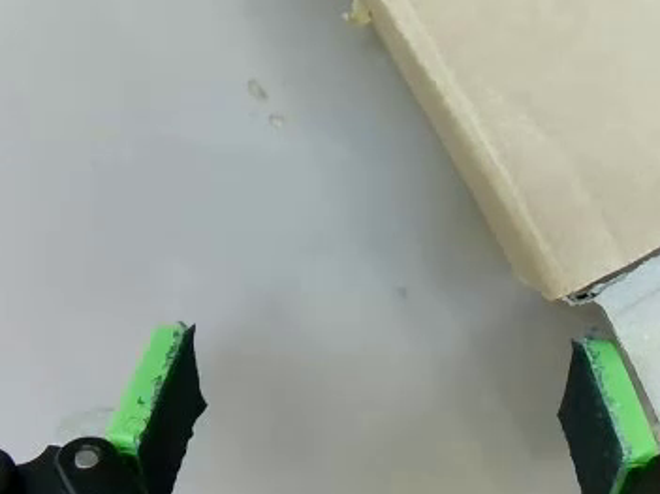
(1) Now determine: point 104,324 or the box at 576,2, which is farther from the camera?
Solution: point 104,324
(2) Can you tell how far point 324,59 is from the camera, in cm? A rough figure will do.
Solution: 24 cm
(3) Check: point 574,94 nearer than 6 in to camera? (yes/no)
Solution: yes
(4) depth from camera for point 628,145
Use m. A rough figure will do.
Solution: 0.12 m
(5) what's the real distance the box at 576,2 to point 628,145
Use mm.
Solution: 31 mm
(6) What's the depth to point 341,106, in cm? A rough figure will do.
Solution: 24 cm
